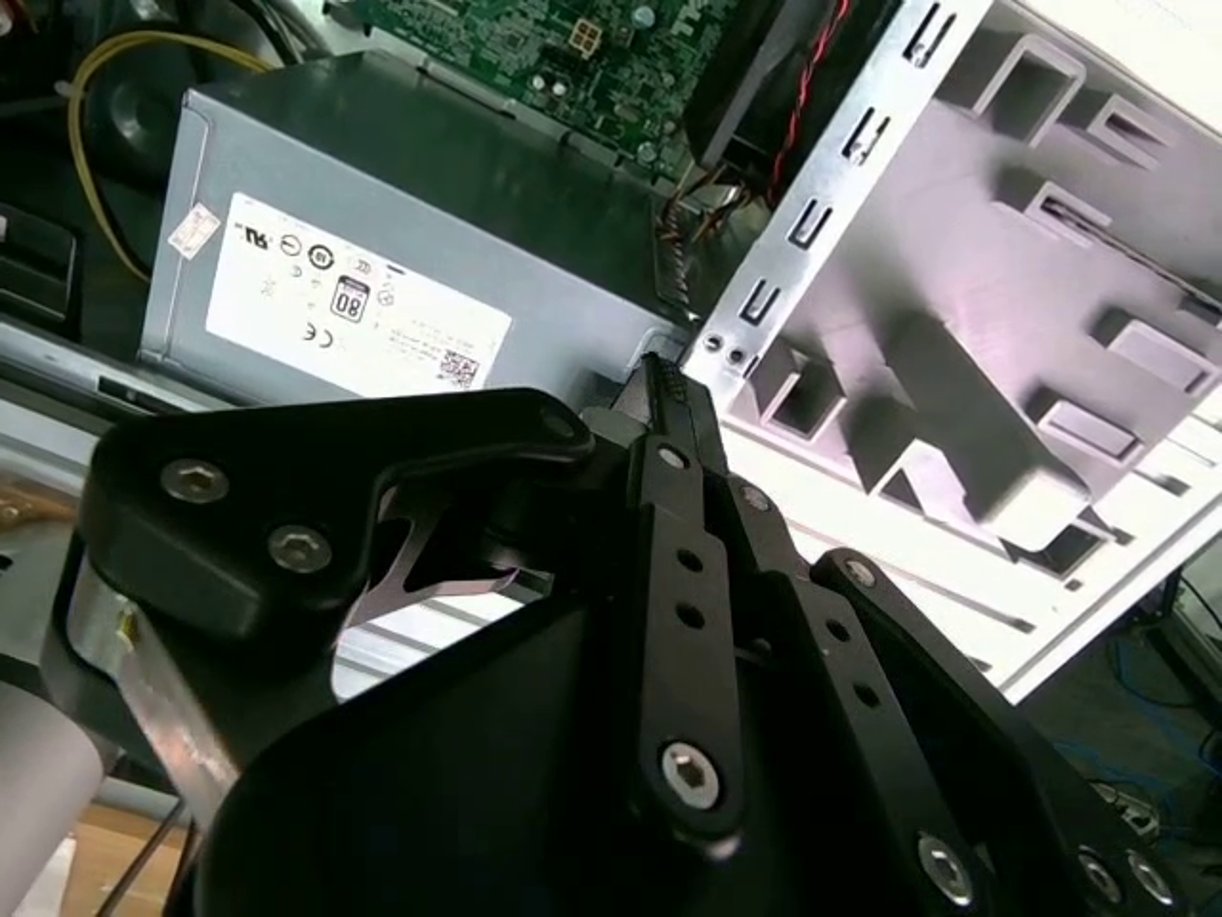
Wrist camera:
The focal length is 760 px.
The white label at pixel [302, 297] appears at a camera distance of 20.5 centimetres.
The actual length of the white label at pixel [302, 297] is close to 7.7 centimetres.
